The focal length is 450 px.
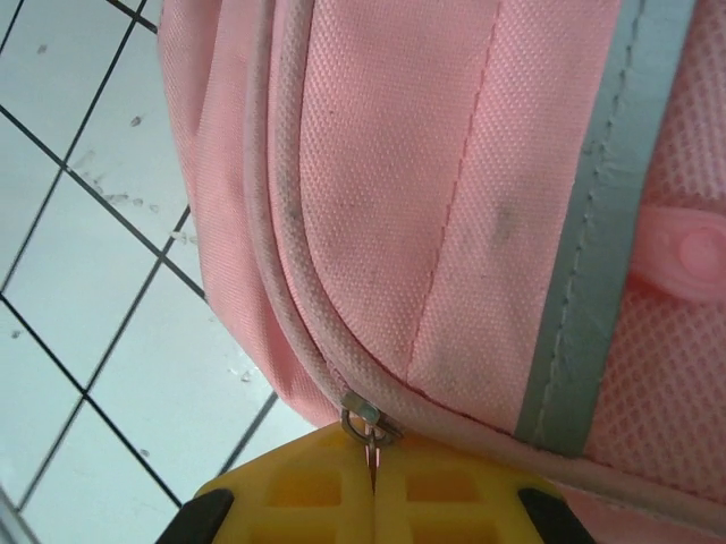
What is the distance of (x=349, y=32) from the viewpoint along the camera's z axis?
0.264ft

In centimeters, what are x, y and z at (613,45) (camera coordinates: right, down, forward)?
(3.9, -3.6, 6.9)

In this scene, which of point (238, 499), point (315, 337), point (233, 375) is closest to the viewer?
point (238, 499)

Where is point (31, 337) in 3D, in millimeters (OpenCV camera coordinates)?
(-211, 38, 282)

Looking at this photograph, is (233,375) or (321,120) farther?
(233,375)

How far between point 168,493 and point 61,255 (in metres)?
0.157

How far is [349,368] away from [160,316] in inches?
7.75

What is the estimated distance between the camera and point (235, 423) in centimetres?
22.5

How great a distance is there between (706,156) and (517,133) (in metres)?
0.028

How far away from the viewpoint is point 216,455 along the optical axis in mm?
229

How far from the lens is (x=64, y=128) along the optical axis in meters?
0.275

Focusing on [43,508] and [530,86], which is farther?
[43,508]

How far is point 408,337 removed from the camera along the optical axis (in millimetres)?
80

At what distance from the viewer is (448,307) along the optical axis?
0.078 meters

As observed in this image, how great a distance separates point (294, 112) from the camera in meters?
0.083

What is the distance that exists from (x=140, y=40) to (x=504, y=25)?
0.823 ft

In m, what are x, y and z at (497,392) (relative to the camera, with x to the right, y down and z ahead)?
(0.022, 0.019, 0.074)

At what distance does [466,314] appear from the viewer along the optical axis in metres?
0.077

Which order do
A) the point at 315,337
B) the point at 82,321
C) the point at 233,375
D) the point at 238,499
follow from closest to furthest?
the point at 238,499 → the point at 315,337 → the point at 233,375 → the point at 82,321

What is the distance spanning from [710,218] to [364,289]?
5.5cm

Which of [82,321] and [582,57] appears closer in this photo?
[582,57]

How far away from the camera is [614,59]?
69 millimetres

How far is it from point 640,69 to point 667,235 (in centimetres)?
2.6
